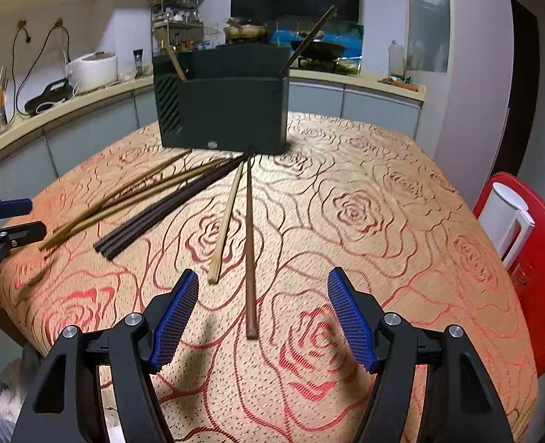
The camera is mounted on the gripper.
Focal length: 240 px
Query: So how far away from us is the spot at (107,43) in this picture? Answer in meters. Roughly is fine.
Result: 0.80 m.
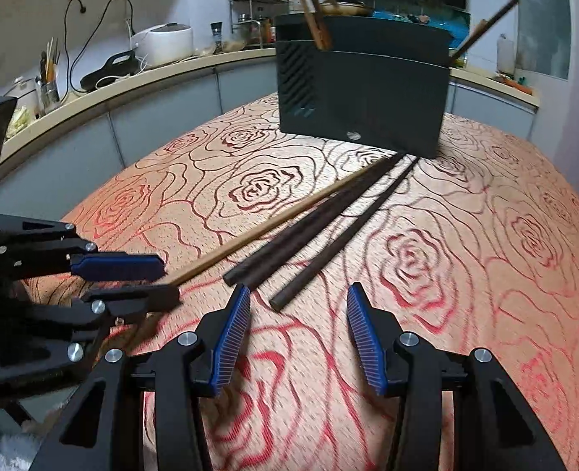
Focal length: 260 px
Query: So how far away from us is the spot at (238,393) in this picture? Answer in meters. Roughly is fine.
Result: 0.10 m.
